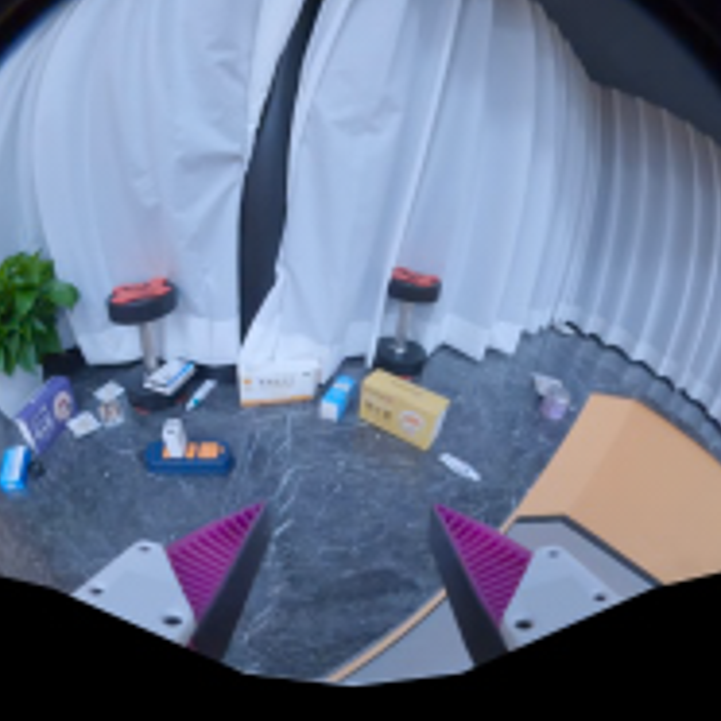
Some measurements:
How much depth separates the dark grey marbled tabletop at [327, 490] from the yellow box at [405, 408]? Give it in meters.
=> 0.11 m.
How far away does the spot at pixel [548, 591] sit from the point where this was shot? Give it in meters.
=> 0.07 m.
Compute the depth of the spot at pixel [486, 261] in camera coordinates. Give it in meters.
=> 0.93 m.
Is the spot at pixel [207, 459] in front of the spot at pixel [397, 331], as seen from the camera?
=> Yes.
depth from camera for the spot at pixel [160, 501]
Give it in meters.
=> 0.46 m.
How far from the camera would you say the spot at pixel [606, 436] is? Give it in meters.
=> 1.20 m.
